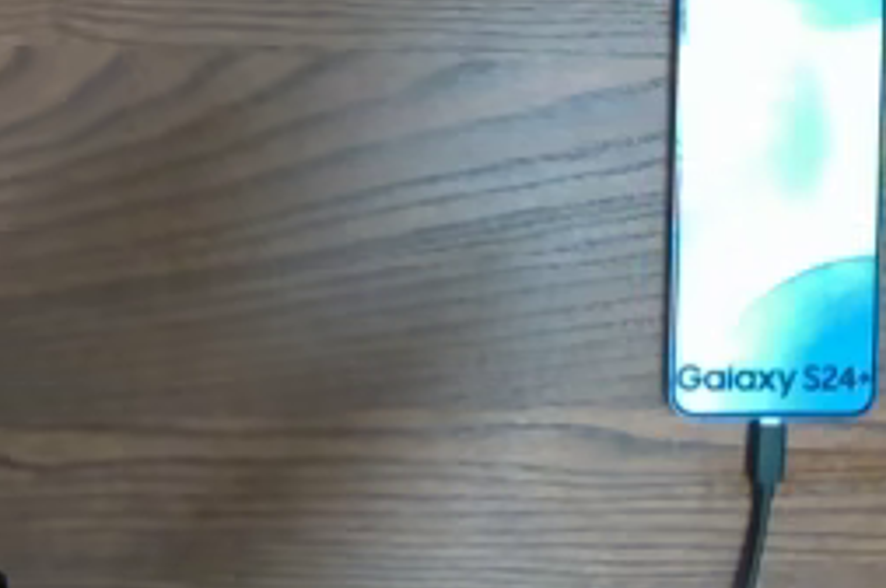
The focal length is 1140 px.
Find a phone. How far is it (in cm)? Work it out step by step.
Position in the image: (786, 22)
Endpoints: (674, 187), (881, 192)
Size in pixels = sqrt((881 - 674)**2 + (192 - 187)**2) = 207 px
Actual size ~ 7.4 cm
Depth = focal length * actual size / size in pixels = 1140 * 7.4 / 207 = 40.8 cm
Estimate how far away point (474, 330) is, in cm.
38.6
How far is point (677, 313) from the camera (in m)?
0.391
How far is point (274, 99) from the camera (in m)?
0.374
